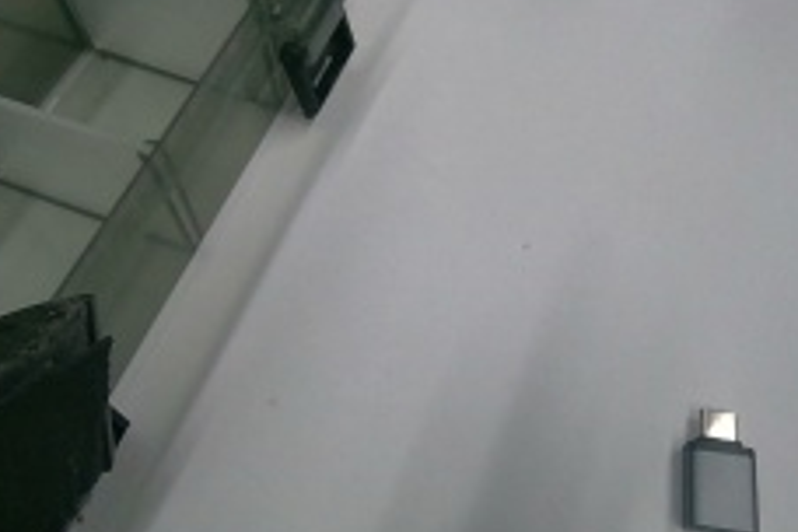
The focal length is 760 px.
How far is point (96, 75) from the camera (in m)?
0.217
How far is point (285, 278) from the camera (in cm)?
19.1
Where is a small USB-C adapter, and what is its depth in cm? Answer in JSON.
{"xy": [722, 491], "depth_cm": 16.2}
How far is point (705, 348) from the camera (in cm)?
18.3
